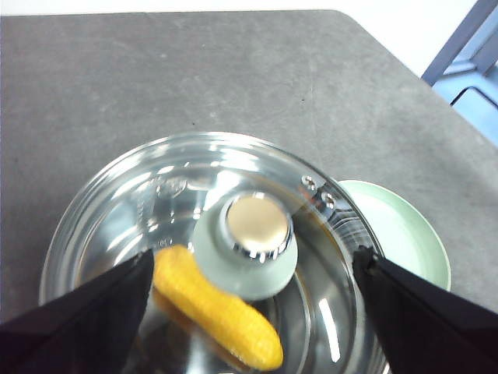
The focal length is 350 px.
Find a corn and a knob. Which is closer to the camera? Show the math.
Corn: pixel (214, 308), depth ≈ 28.0 cm
Knob: pixel (253, 234), depth ≈ 20.5 cm
Comparison: 20.5 < 28.0
Closer: knob
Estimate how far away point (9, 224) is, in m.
0.363
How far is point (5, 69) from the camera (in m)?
0.489
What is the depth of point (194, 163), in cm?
32.5
